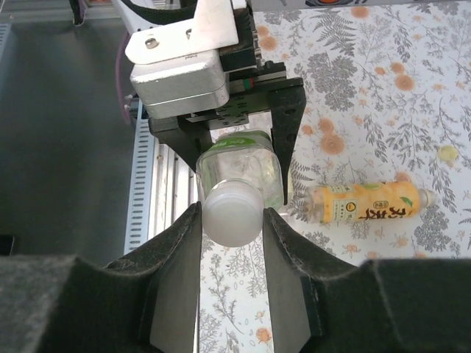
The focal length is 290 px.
- Which arrow key, left or right, moves a cursor on this image from the white cap at (232,207) toward the yellow-orange bottle at (380,200)?
A) right
B) left
- A
- Hauling the white cap at (232,207) over to the yellow-orange bottle at (380,200), which side of the white cap at (232,207) is the trailing side, right or left?
A) left
B) right
- A
- If the two objects were actually the same size, which would look smaller in the image, the white cap at (232,207) or the yellow-orange bottle at (380,200)?
A) the yellow-orange bottle
B) the white cap
- A
